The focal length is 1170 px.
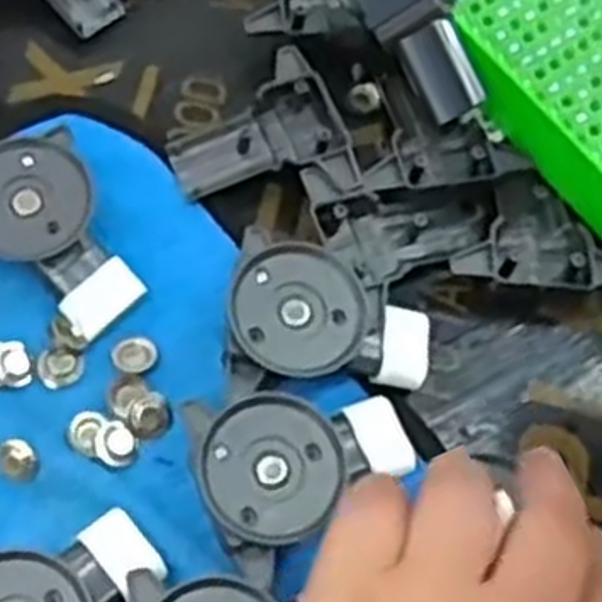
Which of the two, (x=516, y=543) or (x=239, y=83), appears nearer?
(x=516, y=543)

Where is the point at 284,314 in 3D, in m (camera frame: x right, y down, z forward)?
(-0.005, 0.004, 0.362)

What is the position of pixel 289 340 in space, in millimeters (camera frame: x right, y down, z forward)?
(-4, 12, 360)

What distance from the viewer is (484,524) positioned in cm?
29.6

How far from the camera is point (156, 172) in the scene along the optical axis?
1.310ft

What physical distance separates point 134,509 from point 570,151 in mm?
180

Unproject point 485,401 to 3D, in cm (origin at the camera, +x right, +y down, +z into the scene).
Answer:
(5.9, 3.2, 38.9)

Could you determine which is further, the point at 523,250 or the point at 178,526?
the point at 523,250

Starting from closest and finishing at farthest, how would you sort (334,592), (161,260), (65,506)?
1. (334,592)
2. (65,506)
3. (161,260)

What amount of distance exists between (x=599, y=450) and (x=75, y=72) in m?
0.221

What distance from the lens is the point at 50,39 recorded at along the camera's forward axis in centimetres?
42.4

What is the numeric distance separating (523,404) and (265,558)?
4.02 inches

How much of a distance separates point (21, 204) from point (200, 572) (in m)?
0.126

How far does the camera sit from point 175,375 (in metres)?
0.372

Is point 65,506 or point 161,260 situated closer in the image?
point 65,506

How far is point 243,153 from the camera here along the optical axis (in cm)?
40.2

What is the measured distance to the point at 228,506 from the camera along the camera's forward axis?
33.7 cm

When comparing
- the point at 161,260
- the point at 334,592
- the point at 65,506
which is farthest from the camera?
the point at 161,260

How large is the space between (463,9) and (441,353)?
5.21 inches

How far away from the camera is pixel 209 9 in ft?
1.430

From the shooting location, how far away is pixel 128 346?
14.64 inches

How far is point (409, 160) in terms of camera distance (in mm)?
412
